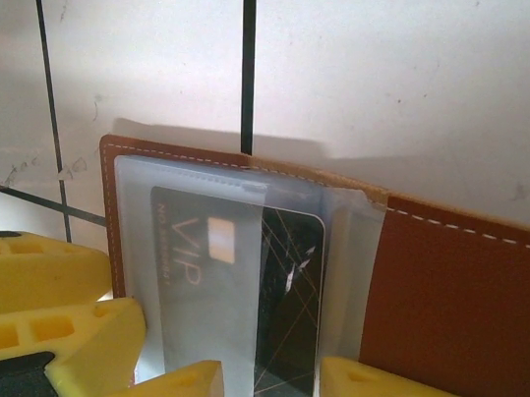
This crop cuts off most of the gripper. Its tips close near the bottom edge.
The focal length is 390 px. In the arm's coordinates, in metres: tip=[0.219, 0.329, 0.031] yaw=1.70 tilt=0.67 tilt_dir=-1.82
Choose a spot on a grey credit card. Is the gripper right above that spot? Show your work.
Grey credit card: pixel (239, 263)
Where the gripper would land: (280, 371)
Gap right in the picture ~ -0.011 m
Gap up in the picture ~ 0.026 m
Picture right, in the arm's axes = (cos(yaw), sin(yaw)) = (cos(1.70), sin(1.70)) = (-0.129, 0.992)
Picture up, in the arm's axes = (-sin(yaw), cos(yaw)) = (-0.992, -0.129)
Move = gap right * picture right + gap up * picture up = -0.011 * (-0.129, 0.992) + 0.026 * (-0.992, -0.129) = (-0.024, -0.014) m
Target = tip + move = (0.219, 0.329) + (-0.024, -0.014) = (0.195, 0.315) m
Distance to move = sqrt((-0.024)**2 + (-0.014)**2) = 0.028 m
Lined up (within 0.02 m)? 0.028 >= 0.02, so no
